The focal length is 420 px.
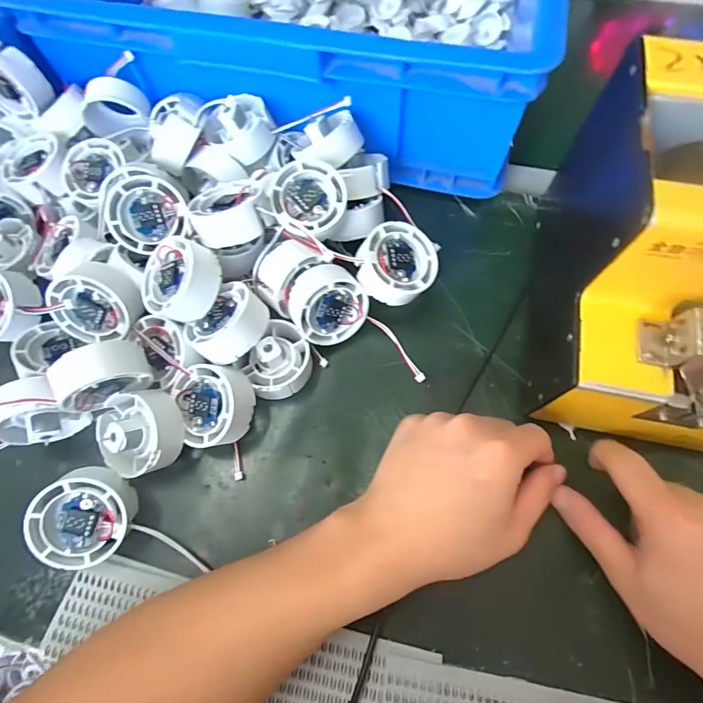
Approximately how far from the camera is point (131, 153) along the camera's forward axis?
366 mm

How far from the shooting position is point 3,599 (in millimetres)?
259

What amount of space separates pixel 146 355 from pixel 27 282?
0.411ft

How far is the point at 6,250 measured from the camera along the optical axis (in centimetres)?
34.5

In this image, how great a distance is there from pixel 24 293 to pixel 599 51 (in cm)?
72.2

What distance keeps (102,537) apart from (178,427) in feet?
0.24

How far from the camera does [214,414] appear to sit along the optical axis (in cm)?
27.4

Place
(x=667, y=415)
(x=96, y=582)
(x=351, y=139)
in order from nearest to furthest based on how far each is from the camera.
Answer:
(x=667, y=415) < (x=96, y=582) < (x=351, y=139)

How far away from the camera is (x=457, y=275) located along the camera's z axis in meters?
0.34

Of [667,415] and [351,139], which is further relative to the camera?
[351,139]

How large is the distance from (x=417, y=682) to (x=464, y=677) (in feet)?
0.09

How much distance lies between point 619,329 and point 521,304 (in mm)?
106

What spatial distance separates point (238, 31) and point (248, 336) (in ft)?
0.71

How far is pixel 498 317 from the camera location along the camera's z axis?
0.33 m

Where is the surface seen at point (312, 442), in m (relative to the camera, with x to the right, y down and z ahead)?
(-0.027, 0.063, 0.291)

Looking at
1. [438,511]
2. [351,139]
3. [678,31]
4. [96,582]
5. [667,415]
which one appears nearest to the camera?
[438,511]

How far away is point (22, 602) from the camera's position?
259mm

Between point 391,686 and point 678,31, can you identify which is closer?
point 391,686

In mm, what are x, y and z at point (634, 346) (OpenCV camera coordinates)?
(153, -3, 227)

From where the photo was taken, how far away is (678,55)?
0.701 ft

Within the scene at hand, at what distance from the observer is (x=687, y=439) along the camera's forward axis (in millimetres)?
266

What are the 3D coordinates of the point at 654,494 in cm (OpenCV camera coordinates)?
(15.8, 7.4, 21.8)

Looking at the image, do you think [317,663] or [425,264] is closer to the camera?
[317,663]
